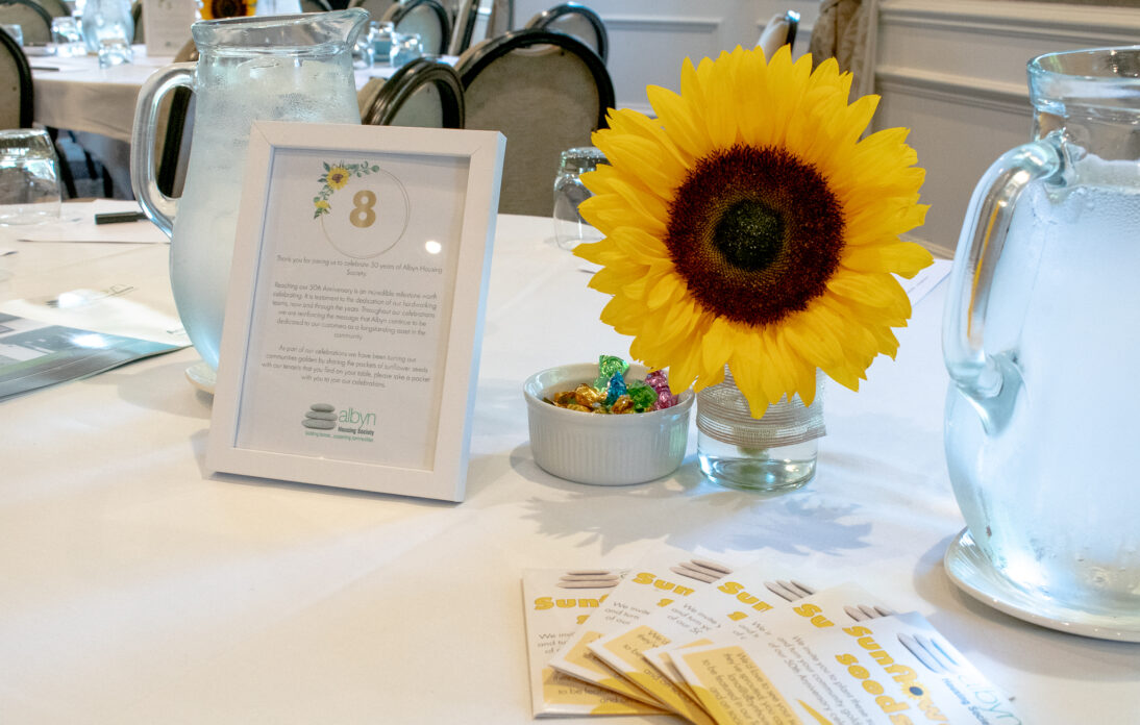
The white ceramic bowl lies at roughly 845 mm from the camera.
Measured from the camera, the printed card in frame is 860 mm away.
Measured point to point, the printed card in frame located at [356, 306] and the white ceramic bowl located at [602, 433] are 152 mm apart.
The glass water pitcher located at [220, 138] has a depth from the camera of 918 mm.
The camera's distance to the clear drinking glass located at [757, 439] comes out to 850 mm.
